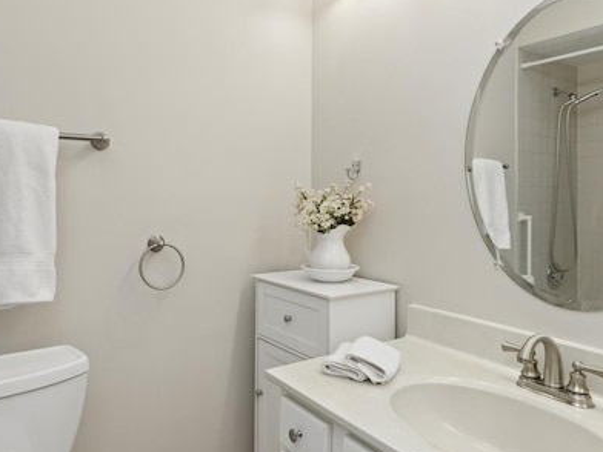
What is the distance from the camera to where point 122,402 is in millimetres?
1518

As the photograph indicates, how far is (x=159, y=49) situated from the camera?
1541 millimetres

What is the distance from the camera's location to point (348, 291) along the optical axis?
1.45m

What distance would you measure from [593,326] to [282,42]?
1.45 metres

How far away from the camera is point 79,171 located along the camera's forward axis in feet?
4.60

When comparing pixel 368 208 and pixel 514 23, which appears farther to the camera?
pixel 368 208

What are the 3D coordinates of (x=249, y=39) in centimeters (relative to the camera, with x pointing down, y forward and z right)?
(-74, 175, -21)

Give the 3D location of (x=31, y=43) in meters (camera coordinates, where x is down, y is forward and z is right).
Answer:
(-0.56, 1.31, -0.82)

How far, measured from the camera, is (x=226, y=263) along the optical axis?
5.70ft

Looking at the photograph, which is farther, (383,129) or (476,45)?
(383,129)

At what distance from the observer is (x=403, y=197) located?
1562mm

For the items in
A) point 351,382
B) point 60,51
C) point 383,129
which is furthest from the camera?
point 383,129

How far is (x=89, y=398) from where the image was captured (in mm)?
1453

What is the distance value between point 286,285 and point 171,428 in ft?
2.23

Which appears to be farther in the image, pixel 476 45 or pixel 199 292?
pixel 199 292

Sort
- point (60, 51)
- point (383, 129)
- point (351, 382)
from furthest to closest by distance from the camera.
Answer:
point (383, 129)
point (60, 51)
point (351, 382)

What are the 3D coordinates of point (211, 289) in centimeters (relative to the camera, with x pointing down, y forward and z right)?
(24, 170, -35)

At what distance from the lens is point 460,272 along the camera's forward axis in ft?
4.56

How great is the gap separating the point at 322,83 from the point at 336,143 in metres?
0.28

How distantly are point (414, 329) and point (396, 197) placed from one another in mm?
445

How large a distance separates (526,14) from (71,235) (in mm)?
1466

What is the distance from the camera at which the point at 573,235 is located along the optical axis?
1163 millimetres

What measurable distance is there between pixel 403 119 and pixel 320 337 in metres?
0.78
